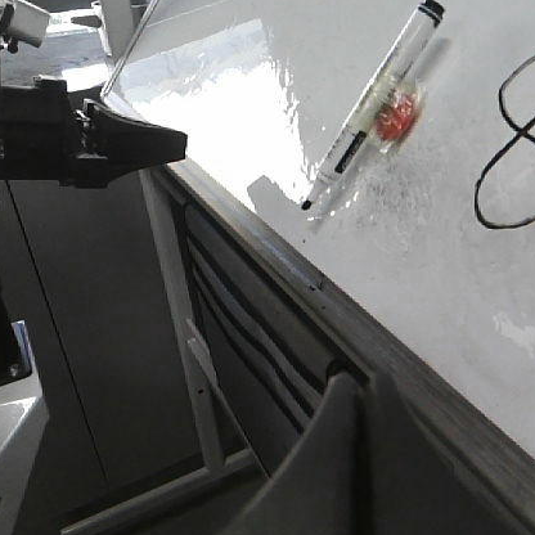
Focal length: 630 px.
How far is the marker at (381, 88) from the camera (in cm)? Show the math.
True size ≈ 14.1 cm
Edge pixels: (305, 209), (436, 1)
Size in the image = √((436 − 305)² + (209 − 1)²) = 246 px
Depth = focal length × true size / size in the image = 630 × 14.1 / 246 = 36.1 cm
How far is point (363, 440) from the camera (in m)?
0.088
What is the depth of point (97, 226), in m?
0.996
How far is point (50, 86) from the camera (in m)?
0.418
